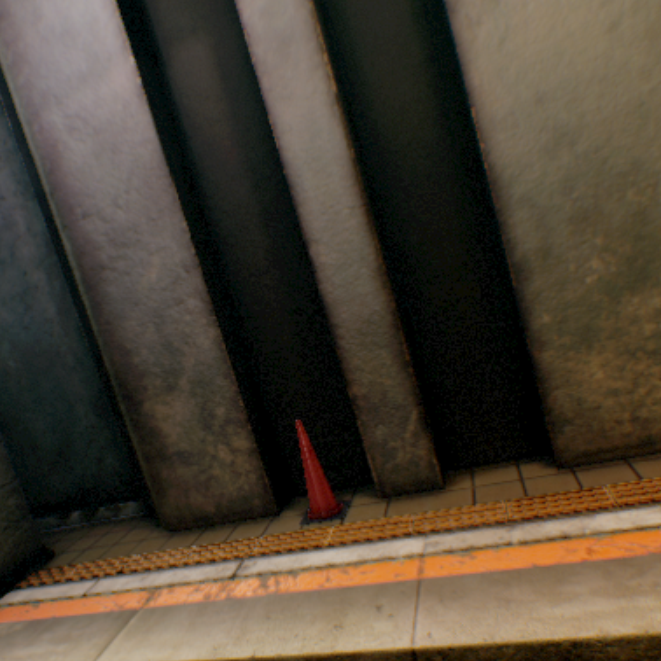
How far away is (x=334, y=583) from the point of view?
3442 millimetres

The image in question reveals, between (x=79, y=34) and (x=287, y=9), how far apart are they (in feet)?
5.77

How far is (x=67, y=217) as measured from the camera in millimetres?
4857

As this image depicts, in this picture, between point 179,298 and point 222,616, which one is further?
point 179,298

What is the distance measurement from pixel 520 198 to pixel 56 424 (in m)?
5.32

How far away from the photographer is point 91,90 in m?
4.65

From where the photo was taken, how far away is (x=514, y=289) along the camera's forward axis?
4239 millimetres

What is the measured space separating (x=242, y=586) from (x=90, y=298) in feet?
9.54

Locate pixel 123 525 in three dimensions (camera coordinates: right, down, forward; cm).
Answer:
(-226, 212, 565)

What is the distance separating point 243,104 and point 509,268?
251 cm

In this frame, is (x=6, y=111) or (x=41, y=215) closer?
(x=6, y=111)

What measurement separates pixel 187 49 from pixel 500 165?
2725mm

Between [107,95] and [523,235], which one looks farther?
[107,95]

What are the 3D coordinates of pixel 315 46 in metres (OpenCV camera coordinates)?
(-0.14, -2.01, 4.28)

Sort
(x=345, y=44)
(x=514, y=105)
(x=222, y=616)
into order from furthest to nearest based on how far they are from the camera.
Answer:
1. (x=345, y=44)
2. (x=514, y=105)
3. (x=222, y=616)

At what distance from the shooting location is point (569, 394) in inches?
167

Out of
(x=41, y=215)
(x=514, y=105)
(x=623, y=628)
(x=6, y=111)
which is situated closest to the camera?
(x=623, y=628)

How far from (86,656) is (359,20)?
4.91 meters

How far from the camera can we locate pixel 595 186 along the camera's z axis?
4070 mm

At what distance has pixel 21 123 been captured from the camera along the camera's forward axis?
4959 millimetres

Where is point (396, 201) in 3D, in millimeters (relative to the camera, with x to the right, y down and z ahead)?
(479, -985, 4662)

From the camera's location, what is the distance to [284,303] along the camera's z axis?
16.2ft

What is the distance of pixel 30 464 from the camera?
6318mm
